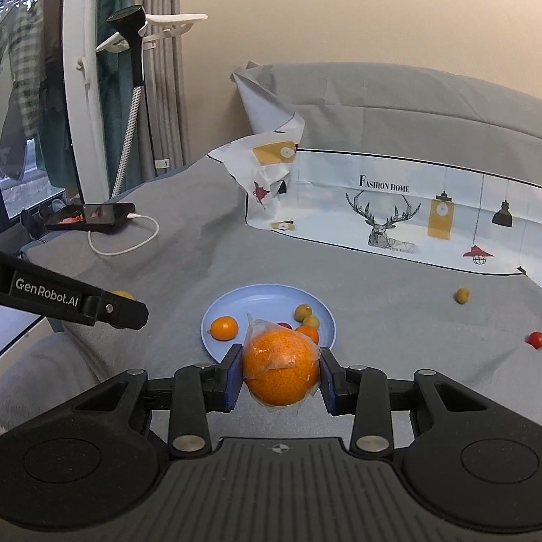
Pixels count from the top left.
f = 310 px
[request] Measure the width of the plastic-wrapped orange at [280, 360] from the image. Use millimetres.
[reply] 29mm
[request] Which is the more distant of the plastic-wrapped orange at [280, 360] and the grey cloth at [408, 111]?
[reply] The grey cloth
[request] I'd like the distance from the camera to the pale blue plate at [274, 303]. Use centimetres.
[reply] 50.8cm
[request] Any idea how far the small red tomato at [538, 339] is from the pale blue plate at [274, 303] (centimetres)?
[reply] 47.4cm
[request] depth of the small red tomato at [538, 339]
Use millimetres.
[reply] 399mm
